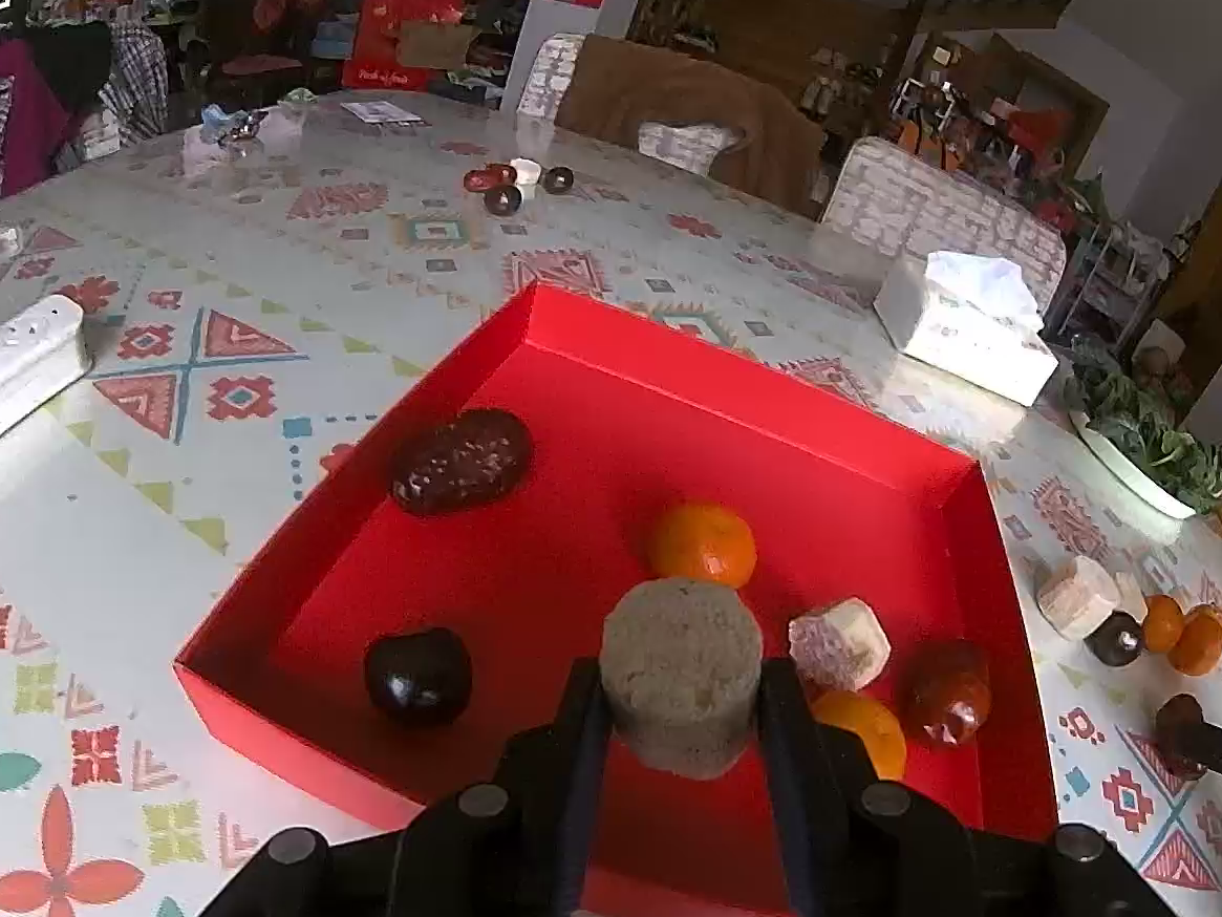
[request] Does the beige cylindrical cake surpass 1.3 cm in width?
Options: Yes | No
[reply] Yes
[request] camera to the red box at pixel (750,387) distance pls
Options: 30 cm | 15 cm
[reply] 30 cm
[request] Need the farther of the tissue box at pixel (971,324) and the dark round fruit at pixel (417,677) from the camera.
Options: the dark round fruit | the tissue box
[reply] the tissue box
[request] For the red fruit at pixel (946,694) and the beige cylindrical cake, which is farther from the camera?
Options: the red fruit | the beige cylindrical cake
[reply] the red fruit
[request] Find the real distance, not the image one, between the beige cylindrical cake at pixel (682,640) and the white block at pixel (841,640).
Options: 9 cm | 3 cm | 5 cm
[reply] 9 cm
